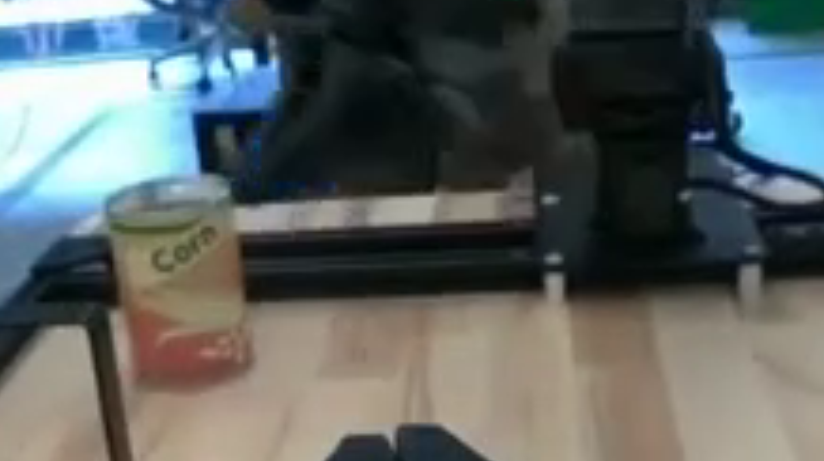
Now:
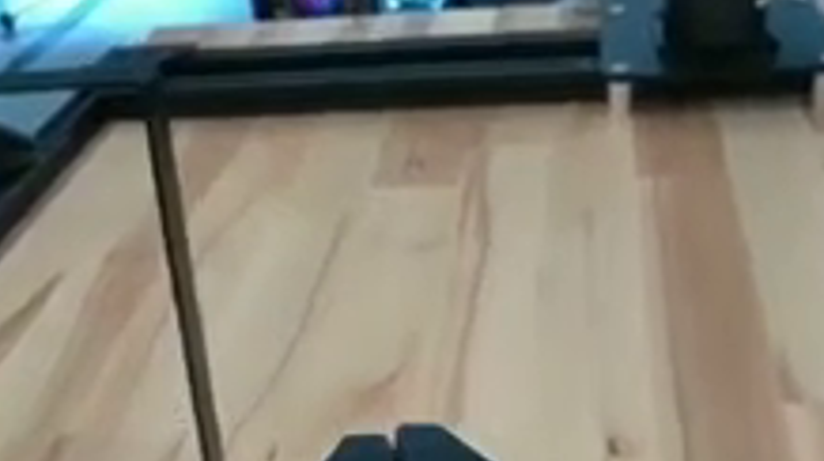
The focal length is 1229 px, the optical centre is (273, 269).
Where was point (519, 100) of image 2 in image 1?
[459, 288]
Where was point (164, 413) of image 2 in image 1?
out of view
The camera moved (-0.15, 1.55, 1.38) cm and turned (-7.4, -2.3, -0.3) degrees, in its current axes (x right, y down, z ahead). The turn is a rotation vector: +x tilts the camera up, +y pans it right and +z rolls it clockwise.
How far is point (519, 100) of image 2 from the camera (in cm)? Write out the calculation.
Same point in image 1: (459, 288)
Lens distortion: small
Corrected for the turn = (459, 288) rotated by (7.4, 2.3, 0.3) degrees = (512, 129)
Shift in y = 129 - 100 = 29 px
Pixels from centre = 129 - 269 = -140 px
Depth = (focal length * move down - pixels from centre * move ahead) / shift = (1229 * 1.55 - (-140) * 1.38) / 29 = (1904.95 - (-193.2)) / 29 = 2098.15 / 29 = 72.4 cm
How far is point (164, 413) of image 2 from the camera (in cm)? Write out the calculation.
Same point in image 1: out of view, so can't triangulate
Estimated depth: about 47.6 cm
